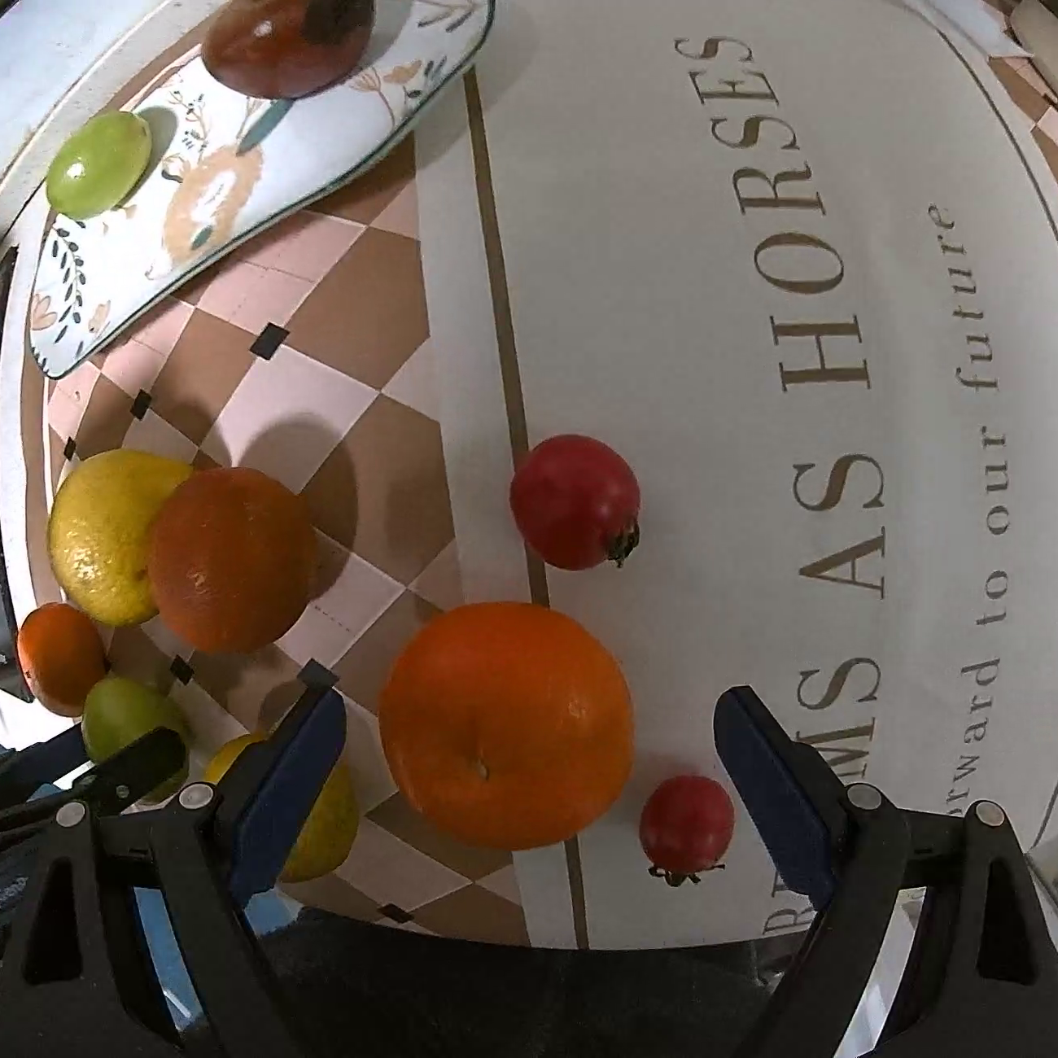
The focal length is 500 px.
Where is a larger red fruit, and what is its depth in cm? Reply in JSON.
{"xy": [573, 498], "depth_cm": 11.1}
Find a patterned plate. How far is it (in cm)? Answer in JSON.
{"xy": [207, 202], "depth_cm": 13.6}
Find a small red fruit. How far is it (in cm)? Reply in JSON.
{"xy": [684, 824], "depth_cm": 12.1}
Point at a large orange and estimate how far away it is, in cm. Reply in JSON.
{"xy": [503, 721], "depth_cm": 10.0}
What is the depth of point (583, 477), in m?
0.110
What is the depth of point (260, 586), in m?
0.117
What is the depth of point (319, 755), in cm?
9.4
